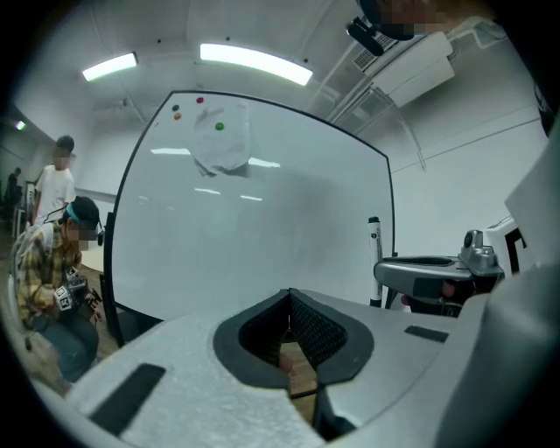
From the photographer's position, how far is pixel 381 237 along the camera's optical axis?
143 millimetres

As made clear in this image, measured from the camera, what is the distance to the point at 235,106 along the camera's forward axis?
1.293ft

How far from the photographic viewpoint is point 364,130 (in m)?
1.731

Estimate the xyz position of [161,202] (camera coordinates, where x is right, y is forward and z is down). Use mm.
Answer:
(-375, 317, -66)

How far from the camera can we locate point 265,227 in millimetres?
402

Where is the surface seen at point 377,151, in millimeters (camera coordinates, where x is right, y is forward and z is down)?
(540, 610, -418)

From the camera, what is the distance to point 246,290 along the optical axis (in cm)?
36.8

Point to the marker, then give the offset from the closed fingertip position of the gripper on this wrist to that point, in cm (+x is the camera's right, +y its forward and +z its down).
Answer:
[374,255], offset (10.5, 3.4, -1.5)

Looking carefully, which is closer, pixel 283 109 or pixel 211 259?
pixel 211 259

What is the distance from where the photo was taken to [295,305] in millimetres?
95

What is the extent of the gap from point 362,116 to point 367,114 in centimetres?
9.2

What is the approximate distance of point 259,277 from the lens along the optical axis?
1.256 ft

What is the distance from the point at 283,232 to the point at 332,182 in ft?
0.929

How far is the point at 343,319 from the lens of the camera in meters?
0.059

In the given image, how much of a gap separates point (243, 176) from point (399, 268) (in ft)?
1.409

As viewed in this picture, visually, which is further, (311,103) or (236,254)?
(311,103)

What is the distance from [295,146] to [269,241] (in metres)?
0.363

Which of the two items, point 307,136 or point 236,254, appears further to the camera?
point 307,136
